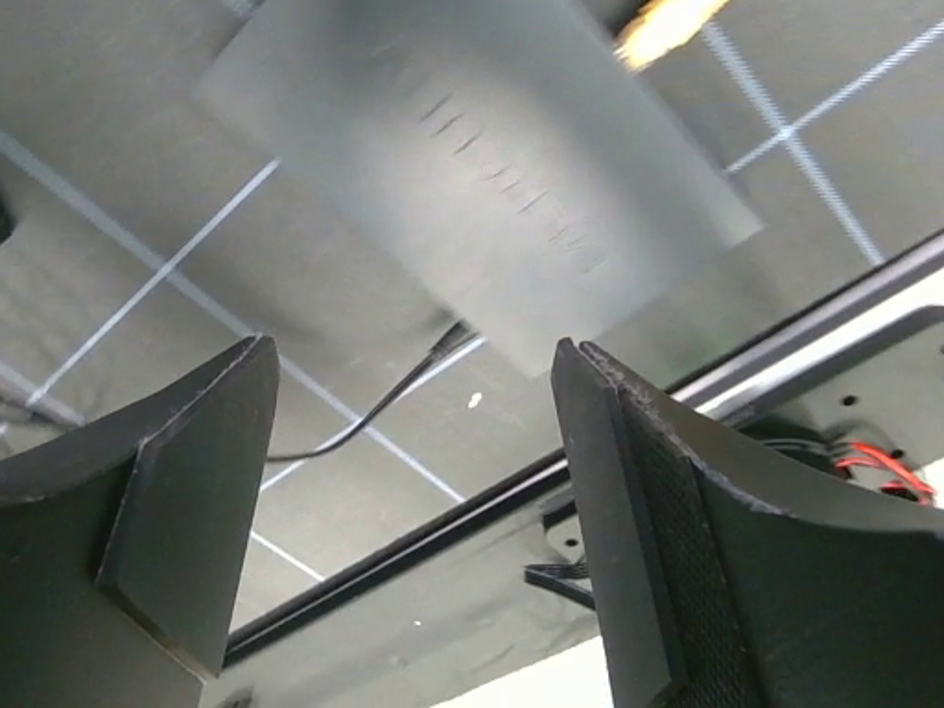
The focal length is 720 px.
**Question:** If y coordinates were measured upward from the bottom edge of the photo, which of the switch seen at x=482, y=176 or the orange plug seen at x=673, y=15 would have the larger y?
**Answer:** the orange plug

**Question:** If a gradient fades the image to black at its top edge, which of the orange plug seen at x=673, y=15 or the switch seen at x=482, y=176 would be dimmed more?
**Answer:** the orange plug

**Question:** Which way, right or left in the image, would the switch seen at x=482, y=176 be shoved if the orange plug seen at x=673, y=15 were pushed straight into it?
**Answer:** left

**Question:** To correct an aim that landed on the switch seen at x=482, y=176 when the orange plug seen at x=673, y=15 was the target, which way in the image should it move, right or left?
**Answer:** right

